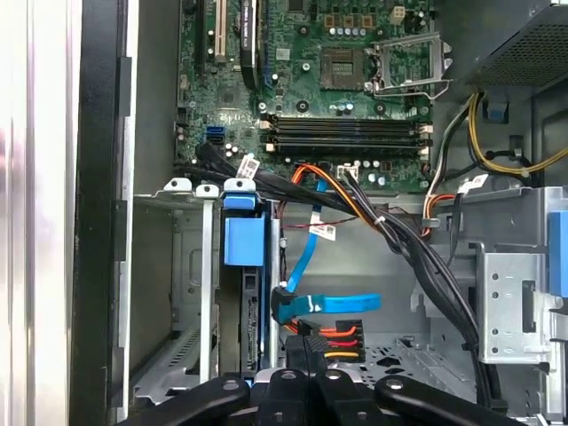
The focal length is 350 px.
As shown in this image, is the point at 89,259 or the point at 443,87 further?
the point at 443,87

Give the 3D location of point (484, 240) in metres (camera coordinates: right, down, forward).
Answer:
(0.145, 0.017, 0.251)

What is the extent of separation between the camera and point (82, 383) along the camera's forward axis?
0.572ft

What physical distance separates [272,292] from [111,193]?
98 mm

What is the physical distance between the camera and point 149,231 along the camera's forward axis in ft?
0.91

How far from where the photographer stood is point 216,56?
0.33 meters

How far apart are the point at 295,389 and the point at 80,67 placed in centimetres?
18.3

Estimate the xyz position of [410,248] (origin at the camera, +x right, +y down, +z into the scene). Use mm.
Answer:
(98, 24, 269)

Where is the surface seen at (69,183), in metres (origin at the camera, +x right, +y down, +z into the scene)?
(-0.215, -0.034, 0.354)

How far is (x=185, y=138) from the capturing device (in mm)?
334

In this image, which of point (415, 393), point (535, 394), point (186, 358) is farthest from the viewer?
point (186, 358)

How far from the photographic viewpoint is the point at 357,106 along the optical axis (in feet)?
1.12

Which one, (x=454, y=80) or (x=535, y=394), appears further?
(x=454, y=80)

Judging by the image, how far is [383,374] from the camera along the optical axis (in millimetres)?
278

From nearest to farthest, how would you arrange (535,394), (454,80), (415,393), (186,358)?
(415,393), (535,394), (186,358), (454,80)

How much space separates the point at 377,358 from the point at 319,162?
181mm

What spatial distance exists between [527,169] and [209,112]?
0.28m

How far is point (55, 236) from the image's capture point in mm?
352

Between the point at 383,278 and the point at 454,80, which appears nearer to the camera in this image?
the point at 454,80

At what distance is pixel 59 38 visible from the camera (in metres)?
0.36

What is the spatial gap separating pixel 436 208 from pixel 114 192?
0.26 m

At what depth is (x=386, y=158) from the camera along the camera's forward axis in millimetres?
337

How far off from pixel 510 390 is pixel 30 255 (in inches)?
16.64
